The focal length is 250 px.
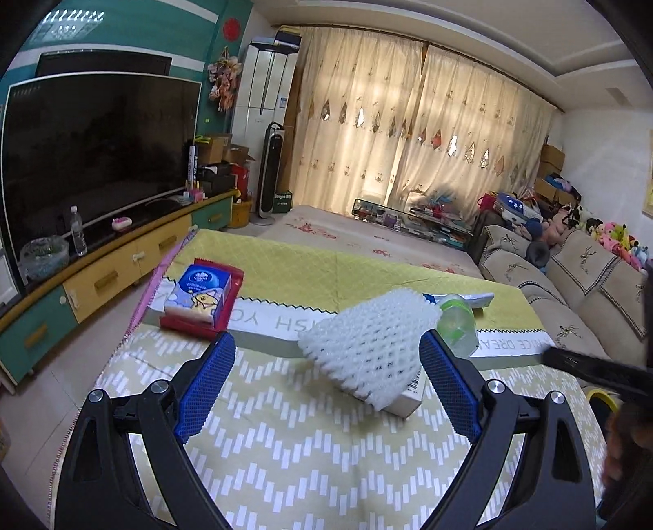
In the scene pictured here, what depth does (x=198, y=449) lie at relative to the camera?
12.3 cm

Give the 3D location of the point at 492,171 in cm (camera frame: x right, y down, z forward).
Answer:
(188.0, -109.7, 219.8)

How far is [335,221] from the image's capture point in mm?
2289

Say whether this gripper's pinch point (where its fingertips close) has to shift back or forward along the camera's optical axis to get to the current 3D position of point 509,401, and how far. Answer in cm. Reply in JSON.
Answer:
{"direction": "back", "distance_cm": 7.5}

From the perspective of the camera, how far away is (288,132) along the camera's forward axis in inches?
93.76

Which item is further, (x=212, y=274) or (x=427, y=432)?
(x=212, y=274)

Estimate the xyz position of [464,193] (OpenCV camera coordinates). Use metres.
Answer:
(1.586, -0.850, 2.439)

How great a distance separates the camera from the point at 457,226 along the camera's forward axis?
233.3cm

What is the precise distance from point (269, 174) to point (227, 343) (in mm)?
2335

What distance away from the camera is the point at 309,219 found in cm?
220.6

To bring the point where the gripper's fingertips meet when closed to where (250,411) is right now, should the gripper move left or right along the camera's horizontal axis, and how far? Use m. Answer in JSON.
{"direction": "left", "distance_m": 0.055}

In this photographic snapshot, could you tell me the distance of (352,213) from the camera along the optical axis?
8.179 feet

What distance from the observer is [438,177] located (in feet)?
8.075

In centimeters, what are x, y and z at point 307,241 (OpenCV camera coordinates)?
(-12.2, -19.9, 179.5)

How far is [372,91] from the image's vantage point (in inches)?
85.08

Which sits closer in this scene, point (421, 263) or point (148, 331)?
point (148, 331)

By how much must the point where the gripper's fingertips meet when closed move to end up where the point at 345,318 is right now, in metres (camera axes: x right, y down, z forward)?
(0.018, 0.008, 0.081)

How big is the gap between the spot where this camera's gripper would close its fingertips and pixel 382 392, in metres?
0.073

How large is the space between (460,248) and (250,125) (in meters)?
2.411

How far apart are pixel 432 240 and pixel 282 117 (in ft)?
6.327

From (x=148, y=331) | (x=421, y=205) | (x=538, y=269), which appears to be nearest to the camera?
(x=148, y=331)

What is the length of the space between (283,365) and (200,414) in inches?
5.56

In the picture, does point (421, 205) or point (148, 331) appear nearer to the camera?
point (148, 331)

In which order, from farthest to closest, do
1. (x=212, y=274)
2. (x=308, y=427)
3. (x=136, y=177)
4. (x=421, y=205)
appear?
(x=421, y=205)
(x=136, y=177)
(x=212, y=274)
(x=308, y=427)

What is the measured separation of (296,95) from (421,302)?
2.831 metres

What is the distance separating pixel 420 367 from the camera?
0.182m

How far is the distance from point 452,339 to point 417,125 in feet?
8.933
